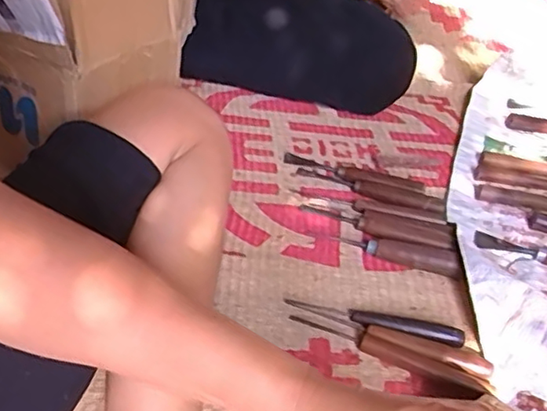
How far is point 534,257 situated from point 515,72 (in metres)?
0.33

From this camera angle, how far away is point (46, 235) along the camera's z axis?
0.31 metres

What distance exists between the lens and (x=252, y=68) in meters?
0.82

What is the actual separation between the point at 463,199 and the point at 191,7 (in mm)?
385

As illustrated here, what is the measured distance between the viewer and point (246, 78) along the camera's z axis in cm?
83.4

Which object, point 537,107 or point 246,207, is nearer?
point 246,207

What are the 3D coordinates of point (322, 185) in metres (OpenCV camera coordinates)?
(0.059, -0.024, 0.700)

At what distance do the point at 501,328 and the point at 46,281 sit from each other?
412 mm

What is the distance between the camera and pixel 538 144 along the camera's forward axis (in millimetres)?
813

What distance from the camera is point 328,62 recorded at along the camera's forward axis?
77.9 cm

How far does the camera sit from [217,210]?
1.571 ft

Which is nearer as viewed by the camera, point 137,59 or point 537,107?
point 137,59

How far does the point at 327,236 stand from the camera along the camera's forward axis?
63.4cm

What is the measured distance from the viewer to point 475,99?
2.865ft

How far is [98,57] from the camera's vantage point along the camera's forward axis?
53.8cm

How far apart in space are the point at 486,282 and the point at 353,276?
4.98 inches

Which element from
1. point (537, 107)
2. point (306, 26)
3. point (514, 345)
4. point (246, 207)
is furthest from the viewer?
point (537, 107)

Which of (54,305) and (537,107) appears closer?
(54,305)

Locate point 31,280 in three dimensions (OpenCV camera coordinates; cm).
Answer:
(-12.5, 3.8, 30.0)

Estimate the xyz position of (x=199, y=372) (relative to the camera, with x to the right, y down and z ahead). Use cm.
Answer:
(-3.6, 8.2, 28.7)

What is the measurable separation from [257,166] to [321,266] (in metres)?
0.18

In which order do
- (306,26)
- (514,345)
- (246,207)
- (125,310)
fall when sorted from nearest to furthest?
1. (125,310)
2. (514,345)
3. (246,207)
4. (306,26)

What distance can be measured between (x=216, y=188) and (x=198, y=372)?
227mm
